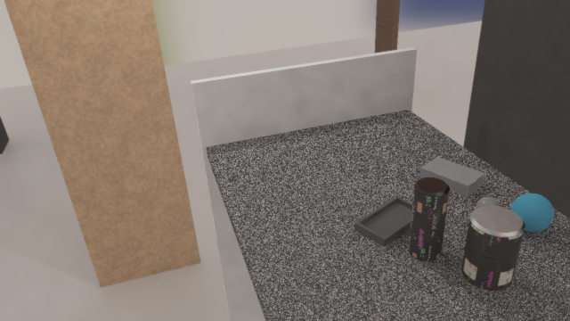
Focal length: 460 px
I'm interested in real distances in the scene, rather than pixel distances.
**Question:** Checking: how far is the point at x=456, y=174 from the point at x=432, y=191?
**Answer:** approx. 10.7 inches

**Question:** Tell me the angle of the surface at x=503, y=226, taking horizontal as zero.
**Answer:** approx. 0°

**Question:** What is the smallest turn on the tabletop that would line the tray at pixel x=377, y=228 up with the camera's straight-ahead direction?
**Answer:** approx. 51°

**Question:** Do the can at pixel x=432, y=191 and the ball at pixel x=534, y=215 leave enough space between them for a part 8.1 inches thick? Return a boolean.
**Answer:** false

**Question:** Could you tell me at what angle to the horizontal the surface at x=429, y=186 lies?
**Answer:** approx. 0°

